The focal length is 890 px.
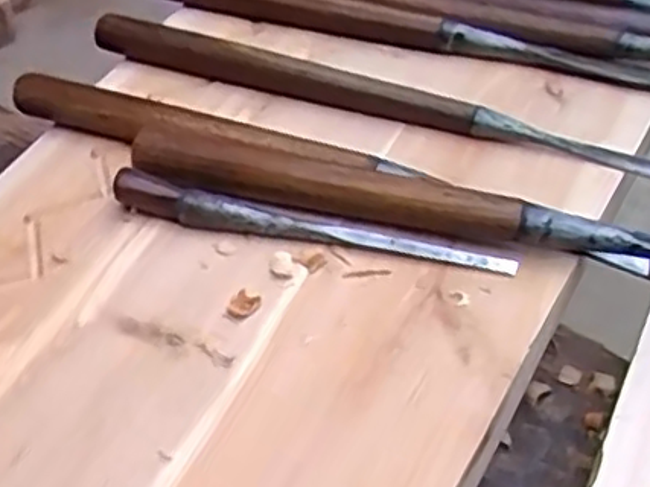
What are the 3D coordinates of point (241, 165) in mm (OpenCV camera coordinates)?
(-31, -29, 336)

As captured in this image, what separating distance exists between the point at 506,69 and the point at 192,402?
226 millimetres

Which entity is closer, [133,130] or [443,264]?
[443,264]

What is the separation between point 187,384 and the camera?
0.280 m

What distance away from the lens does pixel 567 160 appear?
36.3cm

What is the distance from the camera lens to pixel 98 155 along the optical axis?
14.03 inches

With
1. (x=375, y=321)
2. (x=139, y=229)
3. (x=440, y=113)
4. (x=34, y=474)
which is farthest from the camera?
(x=440, y=113)

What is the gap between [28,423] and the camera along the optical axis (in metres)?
0.266

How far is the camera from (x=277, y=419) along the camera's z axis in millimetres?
268

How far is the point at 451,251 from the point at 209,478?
0.388ft

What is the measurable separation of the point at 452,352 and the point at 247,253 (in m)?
0.083

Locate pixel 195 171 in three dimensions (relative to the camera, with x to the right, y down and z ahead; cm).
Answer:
(-4.9, -2.7, 34.0)

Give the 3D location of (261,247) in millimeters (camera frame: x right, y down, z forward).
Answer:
(-23, 2, 321)

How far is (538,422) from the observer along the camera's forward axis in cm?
34.0

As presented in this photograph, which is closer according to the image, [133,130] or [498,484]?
[498,484]

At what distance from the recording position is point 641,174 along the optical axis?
0.357 m

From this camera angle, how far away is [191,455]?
0.853ft

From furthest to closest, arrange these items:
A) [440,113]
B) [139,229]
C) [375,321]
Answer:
[440,113], [139,229], [375,321]

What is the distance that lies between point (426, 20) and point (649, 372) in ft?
0.672

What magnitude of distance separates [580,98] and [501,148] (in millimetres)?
57

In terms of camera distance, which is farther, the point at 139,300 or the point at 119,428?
the point at 139,300

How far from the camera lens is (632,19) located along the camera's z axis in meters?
0.410

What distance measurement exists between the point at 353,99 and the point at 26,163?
5.34 inches
